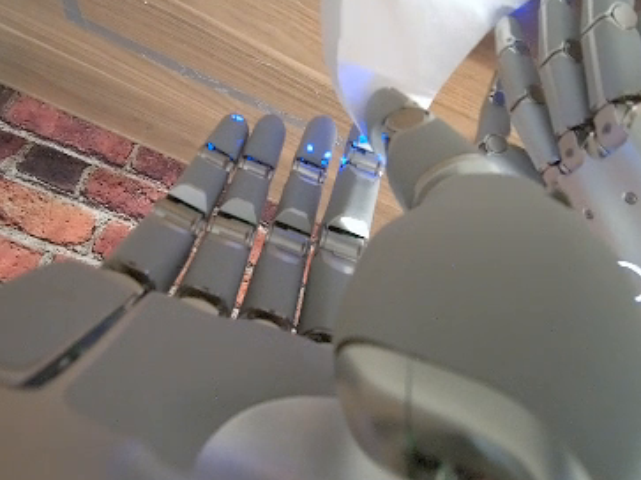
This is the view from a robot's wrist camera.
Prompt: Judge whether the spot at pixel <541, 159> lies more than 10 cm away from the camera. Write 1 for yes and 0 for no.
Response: 1

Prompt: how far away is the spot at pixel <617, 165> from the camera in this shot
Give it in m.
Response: 0.154 m

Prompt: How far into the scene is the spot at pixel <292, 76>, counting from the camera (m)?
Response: 0.369 m

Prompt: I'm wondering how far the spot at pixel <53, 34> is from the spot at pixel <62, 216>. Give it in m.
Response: 0.247 m

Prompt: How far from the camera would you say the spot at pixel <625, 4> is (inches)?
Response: 6.4 in

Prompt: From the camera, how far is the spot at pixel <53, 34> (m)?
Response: 0.422 m

